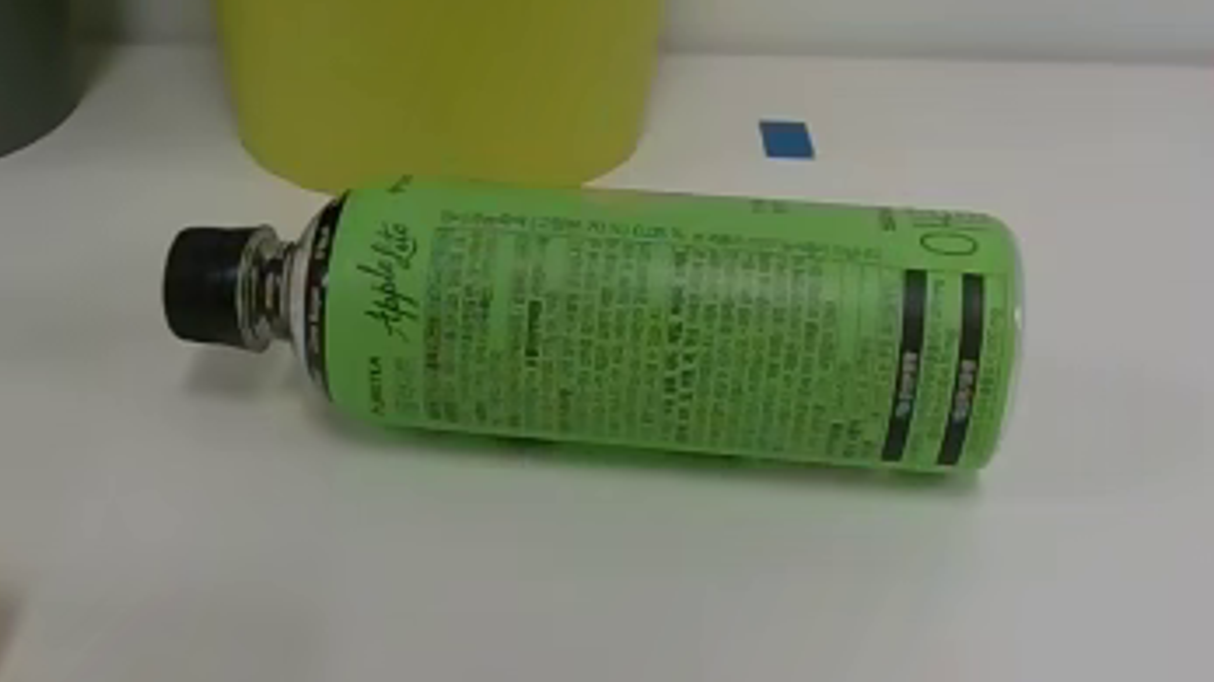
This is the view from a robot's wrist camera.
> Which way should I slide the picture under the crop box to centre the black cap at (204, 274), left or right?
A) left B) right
B)
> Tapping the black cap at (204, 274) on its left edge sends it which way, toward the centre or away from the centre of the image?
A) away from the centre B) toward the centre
B)
